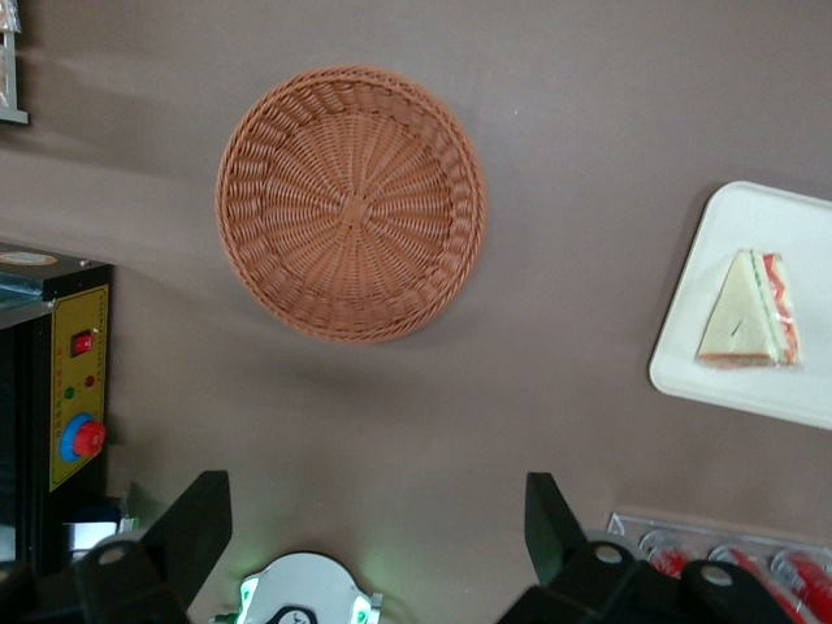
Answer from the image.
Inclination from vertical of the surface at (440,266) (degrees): 40
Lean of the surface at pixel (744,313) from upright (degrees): 3
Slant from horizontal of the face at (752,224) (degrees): 1
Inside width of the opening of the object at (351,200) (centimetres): 27.6
